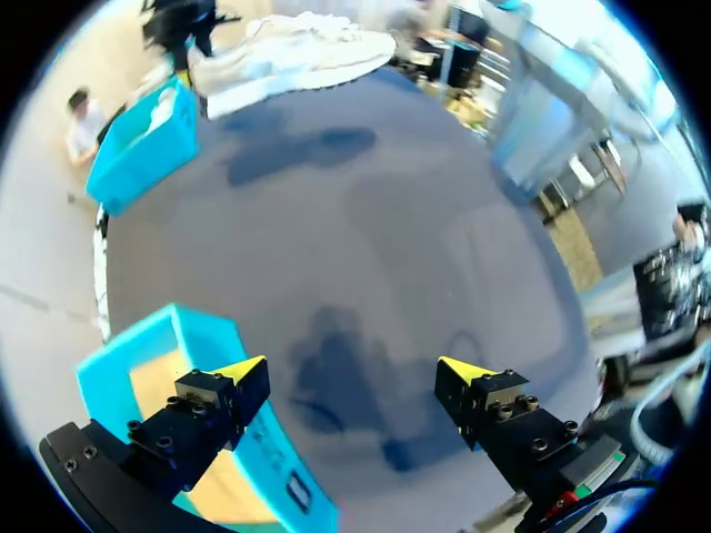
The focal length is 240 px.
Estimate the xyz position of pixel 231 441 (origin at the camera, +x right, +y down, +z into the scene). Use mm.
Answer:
(-45, 63, 62)

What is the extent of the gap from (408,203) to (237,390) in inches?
15.02

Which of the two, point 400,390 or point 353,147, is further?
point 353,147

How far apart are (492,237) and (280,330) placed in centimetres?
39.8

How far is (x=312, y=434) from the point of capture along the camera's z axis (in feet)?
0.905

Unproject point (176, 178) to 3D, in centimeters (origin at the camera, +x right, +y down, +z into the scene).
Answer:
(-41.1, -21.8, 39.7)

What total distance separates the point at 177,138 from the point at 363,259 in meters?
0.479

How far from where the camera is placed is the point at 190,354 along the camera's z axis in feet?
0.570

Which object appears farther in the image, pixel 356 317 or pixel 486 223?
pixel 486 223

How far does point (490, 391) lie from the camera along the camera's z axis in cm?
6.3

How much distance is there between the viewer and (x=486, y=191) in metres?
0.412

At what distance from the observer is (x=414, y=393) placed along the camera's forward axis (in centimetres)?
30.1

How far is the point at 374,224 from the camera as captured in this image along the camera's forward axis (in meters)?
0.374

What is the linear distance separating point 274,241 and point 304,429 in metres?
0.291

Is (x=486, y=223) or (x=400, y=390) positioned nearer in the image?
(x=400, y=390)

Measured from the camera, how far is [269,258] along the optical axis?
35.0 cm

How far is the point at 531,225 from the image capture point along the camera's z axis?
0.397 meters

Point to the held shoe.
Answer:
(300, 50)
